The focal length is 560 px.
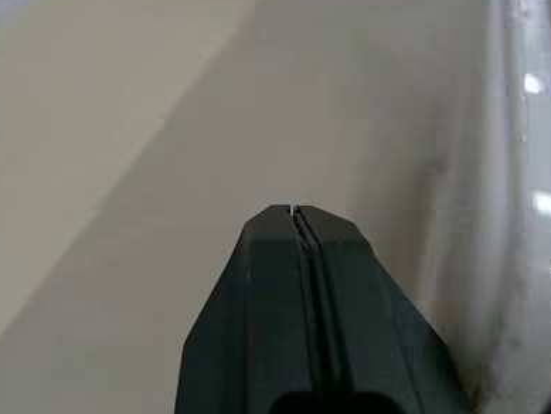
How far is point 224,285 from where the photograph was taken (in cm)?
7.4

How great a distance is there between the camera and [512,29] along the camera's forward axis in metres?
0.10

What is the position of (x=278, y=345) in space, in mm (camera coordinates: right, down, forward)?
(0, 15, 62)

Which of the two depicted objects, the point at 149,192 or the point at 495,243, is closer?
the point at 495,243

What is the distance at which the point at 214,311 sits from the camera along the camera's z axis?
70mm

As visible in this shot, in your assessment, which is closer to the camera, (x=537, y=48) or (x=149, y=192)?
(x=537, y=48)

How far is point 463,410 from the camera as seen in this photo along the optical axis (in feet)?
0.21

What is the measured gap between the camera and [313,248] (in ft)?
0.25

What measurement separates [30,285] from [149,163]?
0.320ft

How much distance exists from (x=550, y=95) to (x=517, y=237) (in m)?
0.03

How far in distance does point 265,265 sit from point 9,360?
197mm

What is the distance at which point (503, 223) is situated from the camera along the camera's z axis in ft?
0.23

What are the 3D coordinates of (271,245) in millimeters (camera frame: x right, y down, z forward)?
(-1, 5, 75)

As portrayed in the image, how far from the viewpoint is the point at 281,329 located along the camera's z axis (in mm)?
64

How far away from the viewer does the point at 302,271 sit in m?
0.07

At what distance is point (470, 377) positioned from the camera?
0.07 meters

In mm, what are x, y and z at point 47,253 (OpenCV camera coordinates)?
(-116, 24, 280)

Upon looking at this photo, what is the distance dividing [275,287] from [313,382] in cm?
1.2

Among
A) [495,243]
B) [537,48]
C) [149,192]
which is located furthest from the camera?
[149,192]

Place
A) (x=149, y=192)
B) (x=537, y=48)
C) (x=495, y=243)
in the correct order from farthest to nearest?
1. (x=149, y=192)
2. (x=537, y=48)
3. (x=495, y=243)

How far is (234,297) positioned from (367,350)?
17 millimetres
